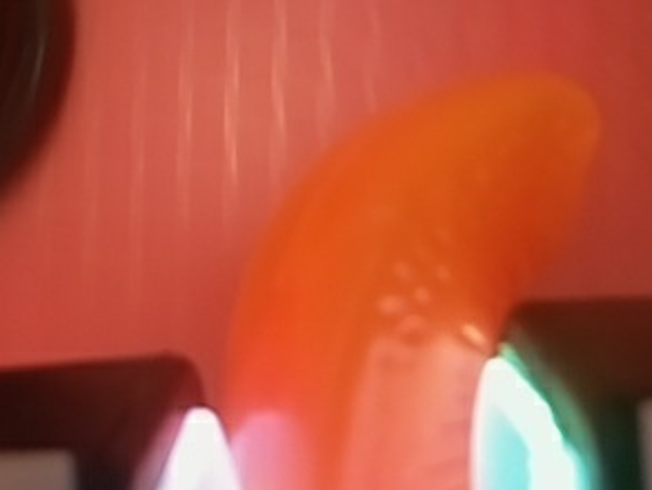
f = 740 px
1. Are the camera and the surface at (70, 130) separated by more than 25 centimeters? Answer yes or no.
No.
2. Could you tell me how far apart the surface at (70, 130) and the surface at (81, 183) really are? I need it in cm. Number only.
1.0
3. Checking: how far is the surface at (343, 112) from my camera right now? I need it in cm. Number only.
13.5
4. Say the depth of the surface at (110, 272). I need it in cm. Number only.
13.9
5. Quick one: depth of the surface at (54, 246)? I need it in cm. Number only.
13.8
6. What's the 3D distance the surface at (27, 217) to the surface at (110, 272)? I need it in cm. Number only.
1.8
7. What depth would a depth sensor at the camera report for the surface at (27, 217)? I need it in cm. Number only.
13.7
